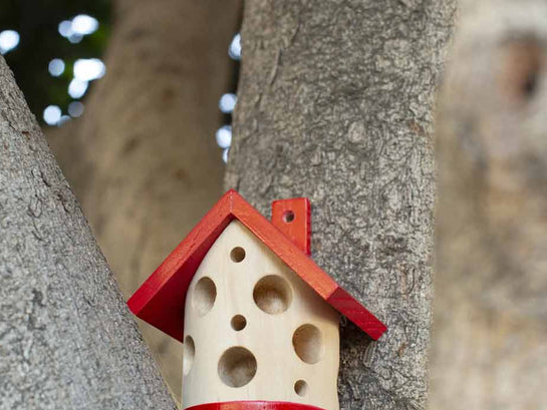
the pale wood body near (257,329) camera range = 0.779 metres.
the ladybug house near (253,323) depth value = 0.780 metres.
